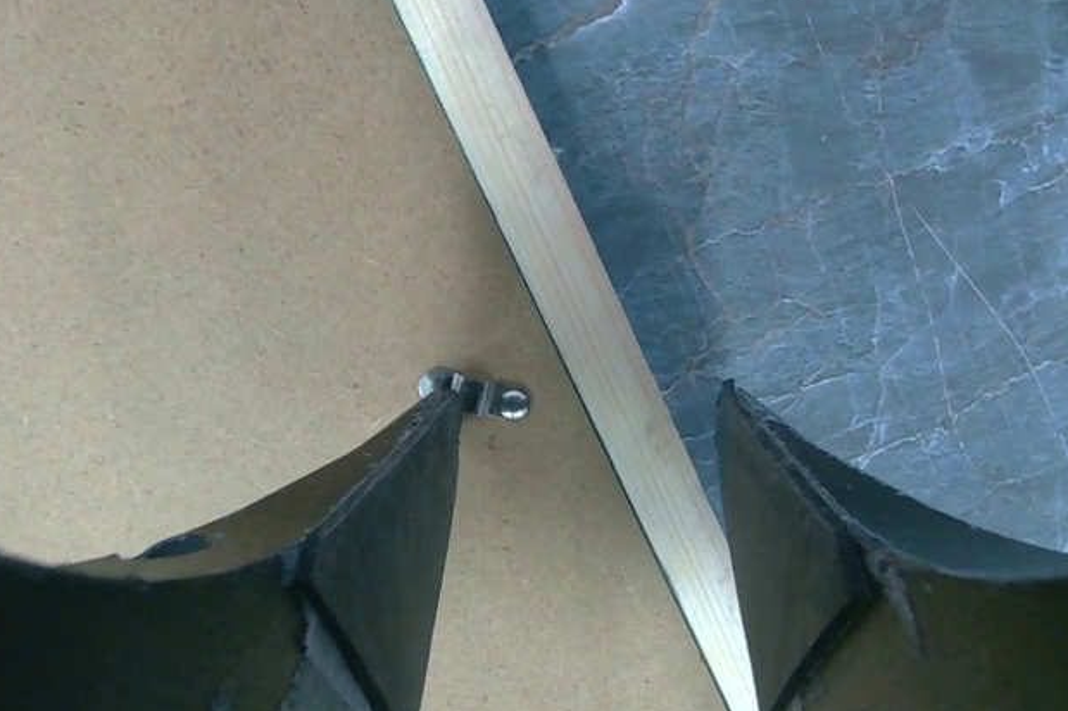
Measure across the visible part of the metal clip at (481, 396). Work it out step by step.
Actual size ≈ 2.4 cm
Edge pixels: (419, 382), (528, 407)
Size in pixels = √((528 − 419)² + (407 − 382)²) = 112 px
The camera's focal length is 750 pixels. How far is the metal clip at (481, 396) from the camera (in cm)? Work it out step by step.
Distance = focal length × actual size / size in pixels = 750 × 2.4 / 112 = 16.1 cm
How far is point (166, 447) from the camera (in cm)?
15.7
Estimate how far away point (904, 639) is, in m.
0.06
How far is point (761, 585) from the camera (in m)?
0.11
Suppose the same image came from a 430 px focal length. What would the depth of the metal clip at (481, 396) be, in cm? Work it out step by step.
Distance = focal length × actual size / size in pixels = 430 × 2.4 / 112 = 9.2 cm
